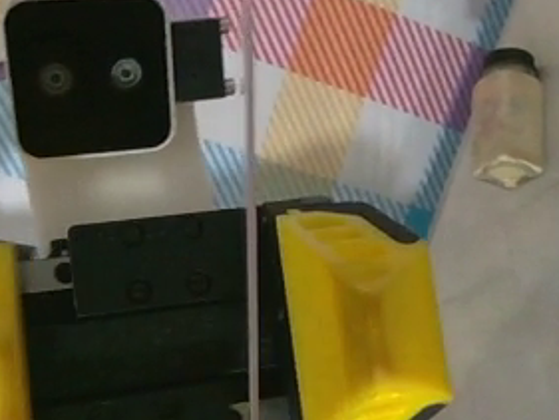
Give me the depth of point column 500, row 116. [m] 0.607m
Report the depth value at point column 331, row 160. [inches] 31.0in
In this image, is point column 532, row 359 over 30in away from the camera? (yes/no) no
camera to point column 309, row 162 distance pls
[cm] 78.2cm
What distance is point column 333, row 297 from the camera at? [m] 0.159m
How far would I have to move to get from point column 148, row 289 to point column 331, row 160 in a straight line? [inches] 23.5in
